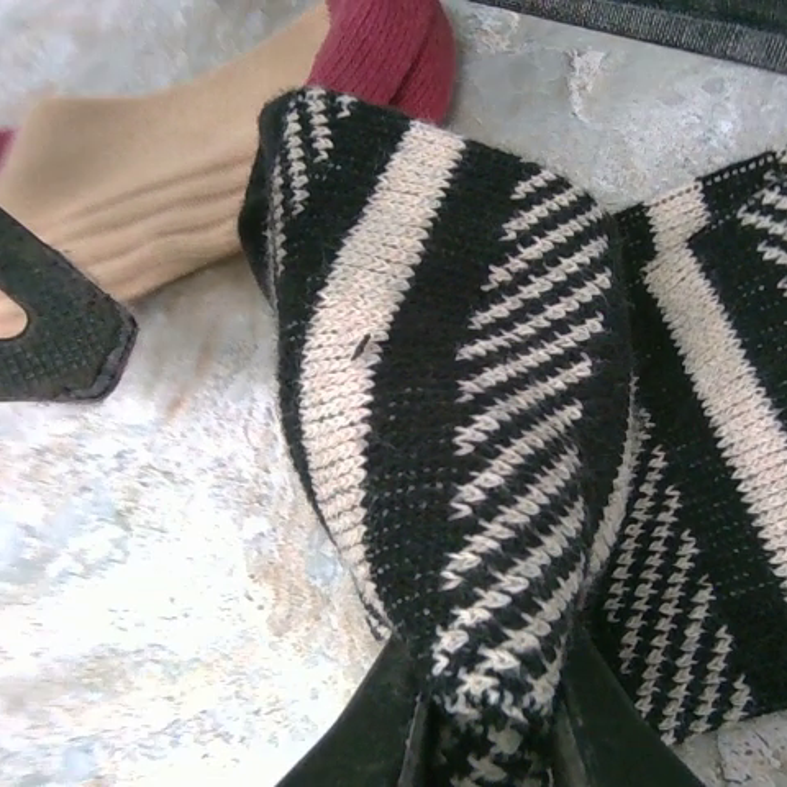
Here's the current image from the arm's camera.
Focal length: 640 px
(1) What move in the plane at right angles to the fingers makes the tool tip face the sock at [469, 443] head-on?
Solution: Left by 0.3 centimeters; up by 3.6 centimeters.
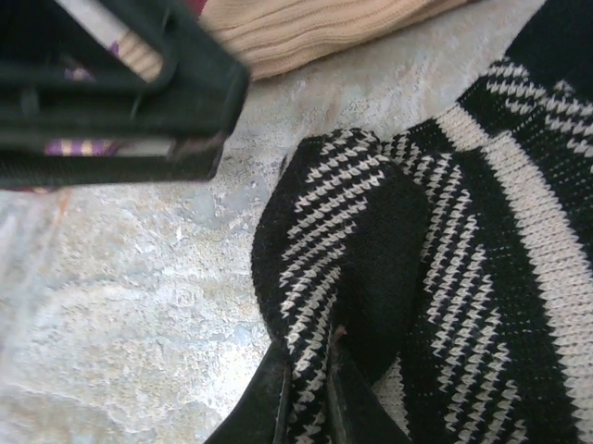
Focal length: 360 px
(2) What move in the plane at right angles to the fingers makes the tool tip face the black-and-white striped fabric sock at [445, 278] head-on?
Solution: Right by 3.4 centimeters; up by 2.0 centimeters.
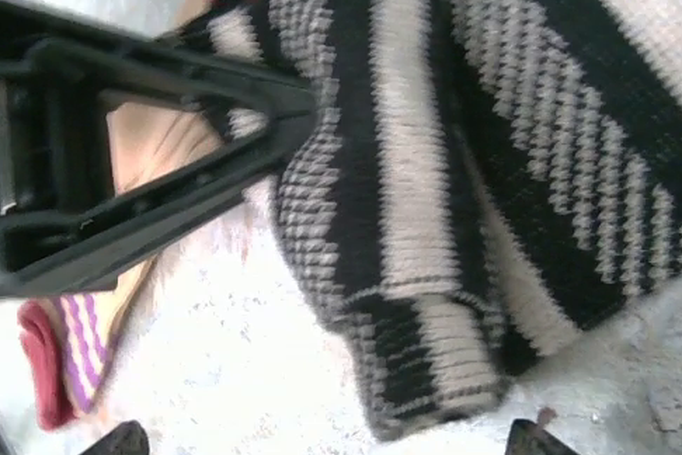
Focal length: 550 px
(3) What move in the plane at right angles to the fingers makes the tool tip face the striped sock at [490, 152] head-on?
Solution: Right by 3.5 centimeters; up by 4.1 centimeters.
